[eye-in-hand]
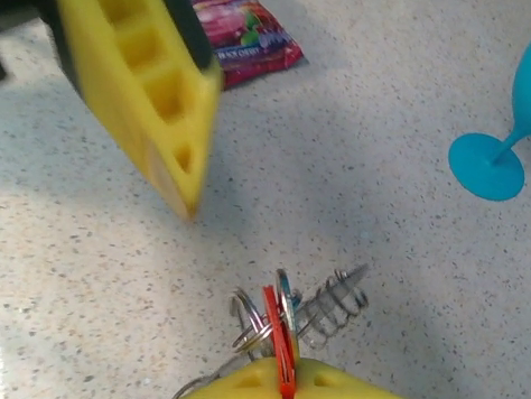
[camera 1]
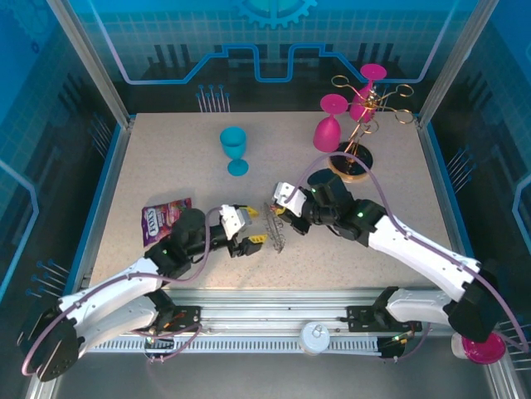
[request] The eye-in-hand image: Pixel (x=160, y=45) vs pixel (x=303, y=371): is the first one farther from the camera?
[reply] yes
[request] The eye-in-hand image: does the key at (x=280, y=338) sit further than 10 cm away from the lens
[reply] no
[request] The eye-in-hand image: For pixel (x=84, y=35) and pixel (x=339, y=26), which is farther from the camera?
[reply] Comparing how far pixel (x=84, y=35) and pixel (x=339, y=26) are from the camera, the farther is pixel (x=339, y=26).
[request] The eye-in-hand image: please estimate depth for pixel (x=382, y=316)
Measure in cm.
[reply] The depth at pixel (x=382, y=316) is 32 cm.
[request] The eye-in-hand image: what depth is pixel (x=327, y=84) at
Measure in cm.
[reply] The depth of pixel (x=327, y=84) is 43 cm.
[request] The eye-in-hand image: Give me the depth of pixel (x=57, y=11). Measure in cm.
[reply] The range from the camera to pixel (x=57, y=11) is 12 cm.
